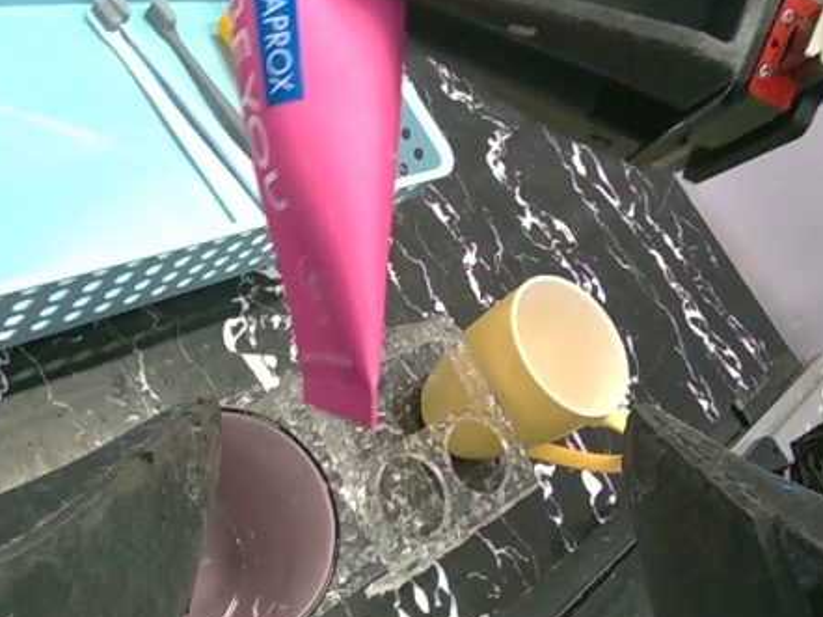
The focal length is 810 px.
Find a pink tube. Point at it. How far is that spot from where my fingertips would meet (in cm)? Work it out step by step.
Where the fingertips would meet: at (417, 419), depth ≈ 14.9 cm
Pink tube: at (315, 25), depth ≈ 14.0 cm
Ahead = object depth − fingertip depth = 14.0 − 14.9 = -0.9 cm
Right of the fingertips ≈ -1.8 cm
Down from the fingertips ≈ -6.9 cm
Total distance = √(ahead² + right² + down²) = √((-0.9)² + (-1.8)² + (-6.9)²) = 7.2 cm
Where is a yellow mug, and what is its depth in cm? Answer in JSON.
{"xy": [546, 347], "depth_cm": 41.9}
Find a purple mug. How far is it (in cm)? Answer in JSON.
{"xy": [267, 556], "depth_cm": 34.4}
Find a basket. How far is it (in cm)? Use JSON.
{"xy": [41, 217], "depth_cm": 39.8}
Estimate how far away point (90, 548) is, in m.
0.09
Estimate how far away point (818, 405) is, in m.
0.77
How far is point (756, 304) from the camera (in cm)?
78.4
